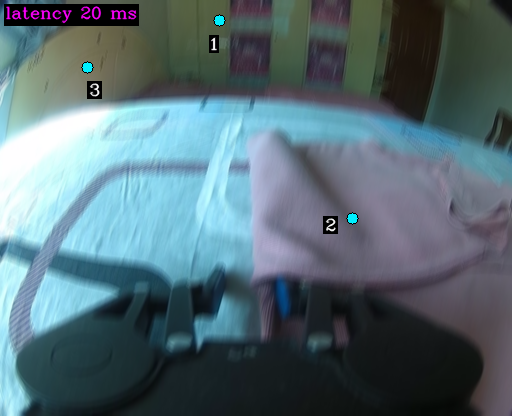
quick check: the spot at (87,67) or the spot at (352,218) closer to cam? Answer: The spot at (352,218).
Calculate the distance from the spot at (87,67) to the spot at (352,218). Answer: ~1360 mm.
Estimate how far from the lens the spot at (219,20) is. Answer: ~1670 mm.
